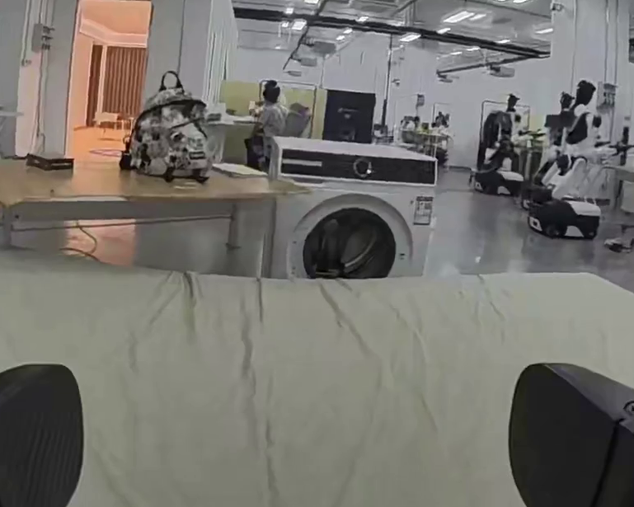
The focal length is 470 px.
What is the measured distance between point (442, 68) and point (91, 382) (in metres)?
8.233

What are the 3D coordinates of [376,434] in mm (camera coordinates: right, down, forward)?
(81, 248, 616)

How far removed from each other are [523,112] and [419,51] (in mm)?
2246

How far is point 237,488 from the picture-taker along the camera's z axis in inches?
19.36

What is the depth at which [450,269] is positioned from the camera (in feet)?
10.967

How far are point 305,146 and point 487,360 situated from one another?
105.7 cm

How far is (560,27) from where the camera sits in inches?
238.03

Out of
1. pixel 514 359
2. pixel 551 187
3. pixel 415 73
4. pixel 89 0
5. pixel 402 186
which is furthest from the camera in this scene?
pixel 415 73

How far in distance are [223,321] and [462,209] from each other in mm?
5029

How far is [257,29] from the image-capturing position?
7614mm

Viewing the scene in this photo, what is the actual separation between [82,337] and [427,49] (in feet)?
26.816

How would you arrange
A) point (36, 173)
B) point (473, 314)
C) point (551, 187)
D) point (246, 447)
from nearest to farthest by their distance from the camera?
point (246, 447), point (473, 314), point (36, 173), point (551, 187)

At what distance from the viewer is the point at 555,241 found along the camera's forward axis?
4.216m

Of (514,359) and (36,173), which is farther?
(36,173)

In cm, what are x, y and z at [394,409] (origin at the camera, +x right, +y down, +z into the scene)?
(11.3, 23.1, 67.0)

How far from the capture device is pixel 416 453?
57.8 cm

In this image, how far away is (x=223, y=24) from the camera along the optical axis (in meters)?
6.783

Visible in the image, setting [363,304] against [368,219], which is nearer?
[363,304]

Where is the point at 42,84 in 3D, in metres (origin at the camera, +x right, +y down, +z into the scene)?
(-3.862, -2.213, 5.510)

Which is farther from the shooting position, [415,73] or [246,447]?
[415,73]

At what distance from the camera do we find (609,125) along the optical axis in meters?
5.922

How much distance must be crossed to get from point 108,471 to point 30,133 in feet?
20.899

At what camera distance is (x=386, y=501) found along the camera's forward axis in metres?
0.497
